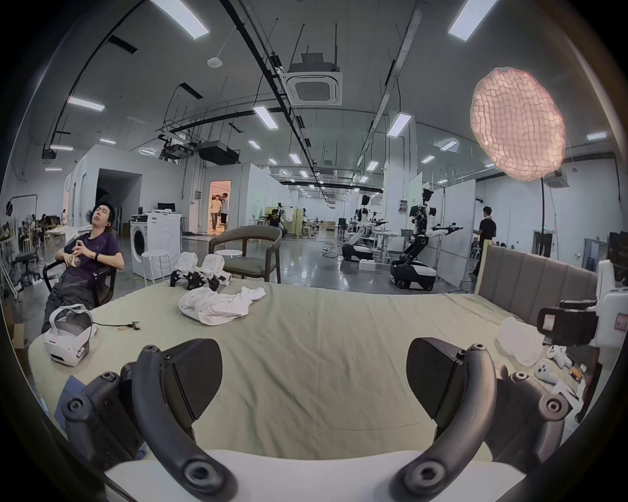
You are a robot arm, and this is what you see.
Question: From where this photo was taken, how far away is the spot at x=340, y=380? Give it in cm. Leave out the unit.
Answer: 38.0

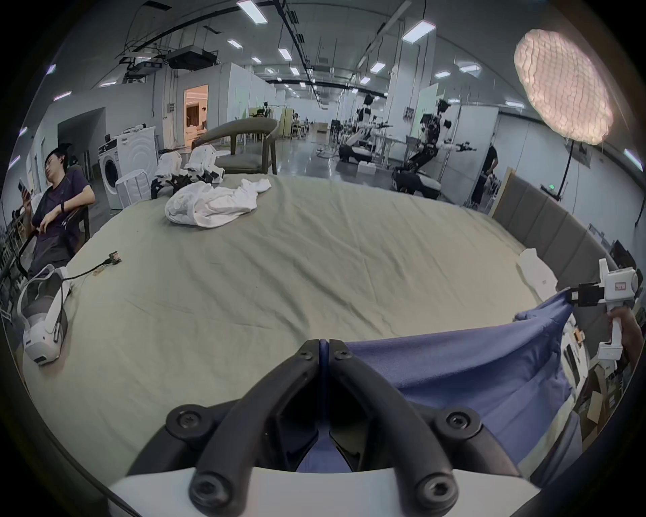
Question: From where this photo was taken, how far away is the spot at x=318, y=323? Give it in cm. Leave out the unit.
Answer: 27.7

